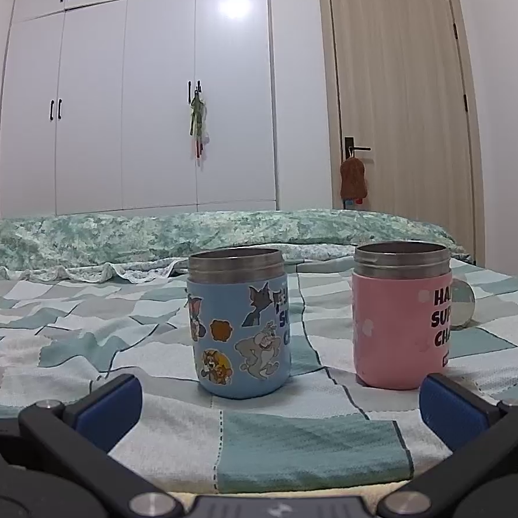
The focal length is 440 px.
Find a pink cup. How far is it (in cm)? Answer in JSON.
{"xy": [402, 282], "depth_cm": 31.8}
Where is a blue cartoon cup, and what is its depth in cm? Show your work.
Location: (240, 313)
Edges: (190, 326), (289, 320)
Span in the image = √((289 − 190)² + (326 − 320)²) = 99 px
Actual span ≈ 8.0 cm
Distance = focal length × actual span ÷ span in the image = 440 × 8.0 ÷ 99 = 35.6 cm
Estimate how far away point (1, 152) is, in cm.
226.3
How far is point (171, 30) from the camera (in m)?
2.258
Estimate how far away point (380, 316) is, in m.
0.329
